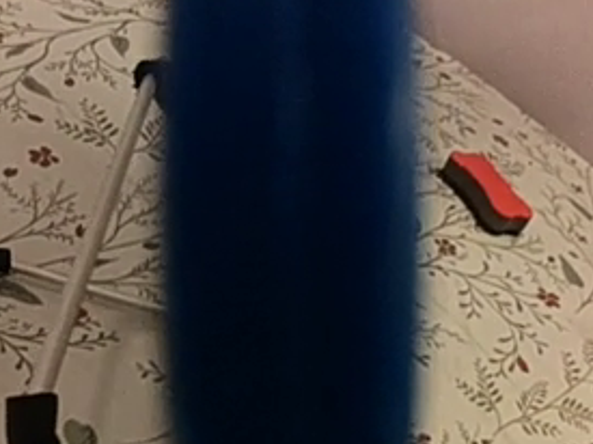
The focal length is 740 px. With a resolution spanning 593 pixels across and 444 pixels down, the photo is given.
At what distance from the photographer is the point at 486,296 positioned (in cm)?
42.2

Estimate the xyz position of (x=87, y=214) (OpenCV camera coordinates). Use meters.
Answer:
(-0.102, -0.004, 0.348)

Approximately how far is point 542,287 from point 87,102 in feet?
1.00

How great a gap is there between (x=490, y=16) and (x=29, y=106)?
53.6 cm

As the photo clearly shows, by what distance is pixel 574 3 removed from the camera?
694 mm

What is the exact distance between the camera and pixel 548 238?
0.51m

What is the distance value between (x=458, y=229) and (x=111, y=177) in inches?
8.84

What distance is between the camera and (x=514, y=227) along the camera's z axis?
1.594 feet

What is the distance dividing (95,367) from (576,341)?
0.29m

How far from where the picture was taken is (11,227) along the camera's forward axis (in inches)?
12.66

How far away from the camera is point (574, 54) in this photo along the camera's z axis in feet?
2.31

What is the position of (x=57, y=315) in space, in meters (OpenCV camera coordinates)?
(-0.099, 0.038, 0.292)

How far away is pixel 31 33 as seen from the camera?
463 millimetres

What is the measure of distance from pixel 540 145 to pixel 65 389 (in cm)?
51.1

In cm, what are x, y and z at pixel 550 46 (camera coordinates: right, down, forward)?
(26.3, -18.5, 72.1)

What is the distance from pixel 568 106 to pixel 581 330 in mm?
358

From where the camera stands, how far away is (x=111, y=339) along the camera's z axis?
0.965ft

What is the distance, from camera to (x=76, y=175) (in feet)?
1.21
